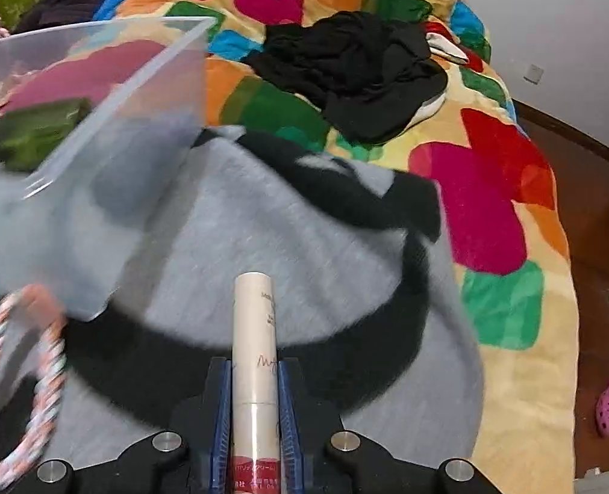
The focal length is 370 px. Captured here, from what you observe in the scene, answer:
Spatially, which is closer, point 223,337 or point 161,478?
point 161,478

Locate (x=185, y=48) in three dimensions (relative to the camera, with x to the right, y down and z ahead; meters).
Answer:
(-0.050, -0.092, 0.146)

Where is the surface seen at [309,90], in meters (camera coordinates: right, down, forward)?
(0.012, -0.216, 0.483)

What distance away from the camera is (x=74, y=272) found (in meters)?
0.105

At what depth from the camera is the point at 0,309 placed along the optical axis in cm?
9.9

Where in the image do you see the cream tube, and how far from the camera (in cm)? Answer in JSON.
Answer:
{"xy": [255, 385], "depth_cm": 10.4}

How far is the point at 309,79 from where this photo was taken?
48.9 cm

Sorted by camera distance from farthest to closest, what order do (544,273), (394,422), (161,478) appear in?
(544,273), (394,422), (161,478)

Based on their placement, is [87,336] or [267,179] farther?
[267,179]

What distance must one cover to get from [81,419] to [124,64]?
7.82 inches

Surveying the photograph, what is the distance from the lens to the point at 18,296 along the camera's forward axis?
0.343 feet

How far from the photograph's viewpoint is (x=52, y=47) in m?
0.182

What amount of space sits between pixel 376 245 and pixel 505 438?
234 millimetres

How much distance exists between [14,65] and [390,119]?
0.432 meters

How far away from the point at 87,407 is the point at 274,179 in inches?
5.11

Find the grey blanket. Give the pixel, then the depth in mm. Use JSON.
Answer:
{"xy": [317, 253], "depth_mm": 161}

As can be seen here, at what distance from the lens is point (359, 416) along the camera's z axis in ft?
0.398

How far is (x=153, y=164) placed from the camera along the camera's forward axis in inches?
6.10

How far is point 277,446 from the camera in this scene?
0.095 metres
